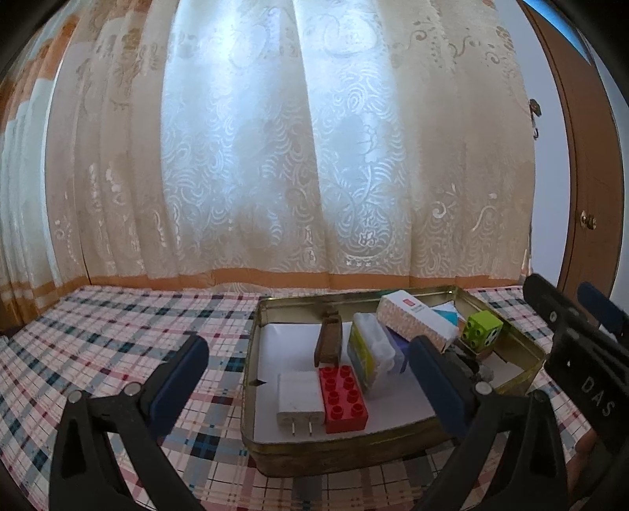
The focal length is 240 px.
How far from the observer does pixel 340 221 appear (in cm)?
38.4

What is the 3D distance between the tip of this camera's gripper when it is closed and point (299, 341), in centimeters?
15.3

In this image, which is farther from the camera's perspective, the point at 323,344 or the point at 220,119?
the point at 220,119

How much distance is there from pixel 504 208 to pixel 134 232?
2.416 feet

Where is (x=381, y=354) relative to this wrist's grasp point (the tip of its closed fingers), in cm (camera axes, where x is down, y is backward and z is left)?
(3.5, -5.1, -6.0)

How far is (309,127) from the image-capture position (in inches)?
12.62

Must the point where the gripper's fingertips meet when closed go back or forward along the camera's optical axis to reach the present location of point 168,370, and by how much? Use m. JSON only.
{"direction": "back", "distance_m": 0.059}

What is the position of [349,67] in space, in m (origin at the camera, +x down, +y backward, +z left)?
(-0.314, -0.274, -0.066)

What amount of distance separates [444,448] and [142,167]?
1.843 ft

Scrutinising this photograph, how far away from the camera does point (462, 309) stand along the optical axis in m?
0.30

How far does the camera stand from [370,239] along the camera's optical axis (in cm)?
38.8

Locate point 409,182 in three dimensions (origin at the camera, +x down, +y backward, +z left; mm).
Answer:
(-140, -348, -165)

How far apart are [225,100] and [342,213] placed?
297 millimetres

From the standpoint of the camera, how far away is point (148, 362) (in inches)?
9.08

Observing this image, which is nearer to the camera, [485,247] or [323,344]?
[323,344]

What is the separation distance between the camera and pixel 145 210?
1.192 feet

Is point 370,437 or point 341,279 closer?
point 370,437

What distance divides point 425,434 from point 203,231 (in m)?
0.43

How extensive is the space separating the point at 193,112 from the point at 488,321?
1.733 feet

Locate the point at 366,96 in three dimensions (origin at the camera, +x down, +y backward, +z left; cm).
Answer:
(-26.2, -29.0, -9.0)

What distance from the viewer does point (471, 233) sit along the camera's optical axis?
36.9 cm

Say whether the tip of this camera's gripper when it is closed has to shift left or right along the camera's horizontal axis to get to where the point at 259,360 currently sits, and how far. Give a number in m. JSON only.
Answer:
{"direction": "left", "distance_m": 0.052}

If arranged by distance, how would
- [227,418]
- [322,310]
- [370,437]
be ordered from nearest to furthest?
[370,437] < [227,418] < [322,310]

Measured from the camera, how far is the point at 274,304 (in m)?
0.29

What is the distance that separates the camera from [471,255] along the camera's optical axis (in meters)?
0.39

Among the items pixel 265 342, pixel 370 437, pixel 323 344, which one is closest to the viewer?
pixel 370 437

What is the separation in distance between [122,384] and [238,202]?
337 millimetres
